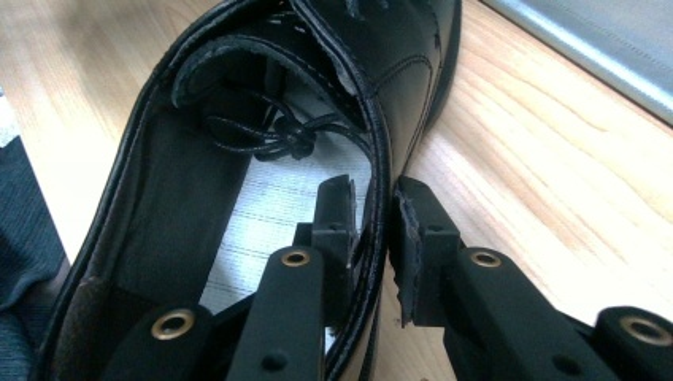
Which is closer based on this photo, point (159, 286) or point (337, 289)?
point (337, 289)

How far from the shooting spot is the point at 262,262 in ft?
0.546

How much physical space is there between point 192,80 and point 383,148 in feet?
0.258

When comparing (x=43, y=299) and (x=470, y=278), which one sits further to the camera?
(x=43, y=299)

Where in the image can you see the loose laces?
[272,134]

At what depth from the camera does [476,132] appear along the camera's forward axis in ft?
0.587

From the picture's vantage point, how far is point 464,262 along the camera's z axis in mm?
71

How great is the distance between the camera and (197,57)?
107 millimetres

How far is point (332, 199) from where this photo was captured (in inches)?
3.71

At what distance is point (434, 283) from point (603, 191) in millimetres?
134

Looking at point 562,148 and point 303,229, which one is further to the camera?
point 562,148

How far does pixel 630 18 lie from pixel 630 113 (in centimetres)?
6.2

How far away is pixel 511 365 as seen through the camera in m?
0.048

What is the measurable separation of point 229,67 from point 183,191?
0.058 m

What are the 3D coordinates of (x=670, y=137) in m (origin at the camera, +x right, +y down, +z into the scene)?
(0.161, -0.025, 0.165)

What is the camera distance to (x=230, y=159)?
17.7cm

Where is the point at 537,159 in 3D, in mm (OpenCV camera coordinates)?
(99, -15, 170)

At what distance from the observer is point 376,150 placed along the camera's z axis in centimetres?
8.5
